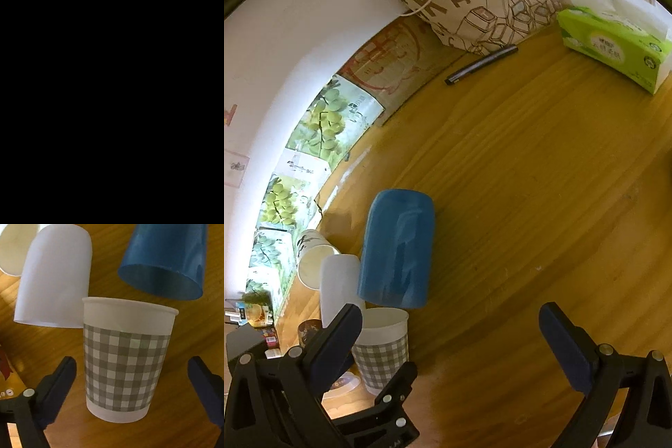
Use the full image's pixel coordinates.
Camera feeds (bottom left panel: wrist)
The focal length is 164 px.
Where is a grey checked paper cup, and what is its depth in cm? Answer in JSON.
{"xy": [125, 365], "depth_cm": 9.3}
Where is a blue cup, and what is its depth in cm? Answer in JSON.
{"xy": [170, 242], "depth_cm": 10.4}
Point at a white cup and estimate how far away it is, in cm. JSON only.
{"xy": [55, 277], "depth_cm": 11.1}
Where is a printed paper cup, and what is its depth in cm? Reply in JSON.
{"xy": [14, 248], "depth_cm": 12.2}
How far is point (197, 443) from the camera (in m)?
0.138
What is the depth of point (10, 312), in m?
0.159
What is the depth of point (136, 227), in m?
0.122
